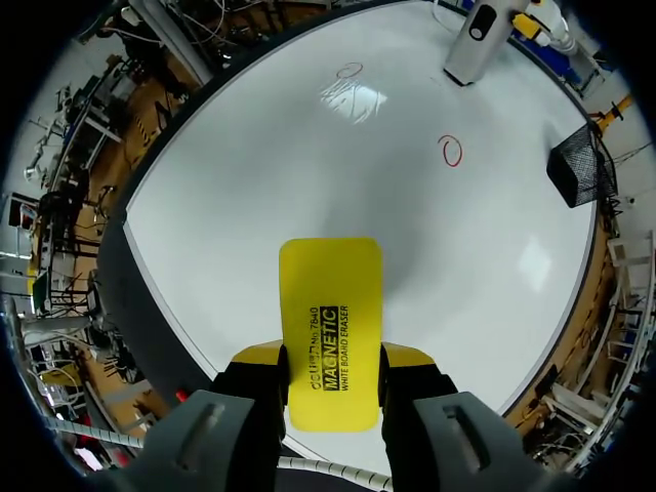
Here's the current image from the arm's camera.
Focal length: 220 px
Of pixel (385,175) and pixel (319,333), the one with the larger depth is pixel (385,175).
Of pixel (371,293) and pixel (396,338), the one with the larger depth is pixel (396,338).
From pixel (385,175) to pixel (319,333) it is 15.4 cm.
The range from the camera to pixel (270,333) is 18.3 cm.
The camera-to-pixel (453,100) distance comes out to 18.9 cm.
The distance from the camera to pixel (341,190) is 19.0 cm.
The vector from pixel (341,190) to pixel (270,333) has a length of 14.7 cm.
